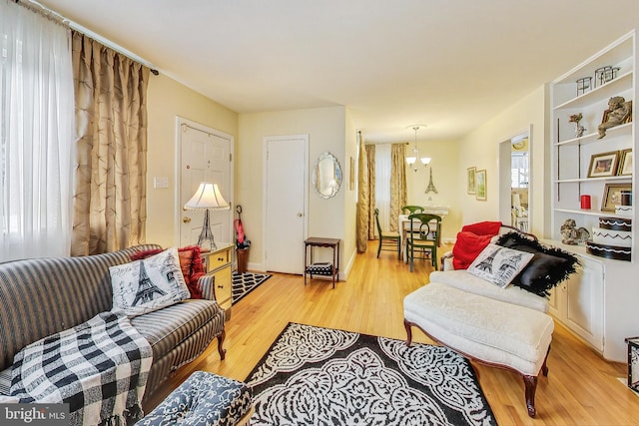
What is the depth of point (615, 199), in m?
2.391
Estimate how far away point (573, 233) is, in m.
2.566
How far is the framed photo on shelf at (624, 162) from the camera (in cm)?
222.9
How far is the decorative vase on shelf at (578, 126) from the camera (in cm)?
267.6
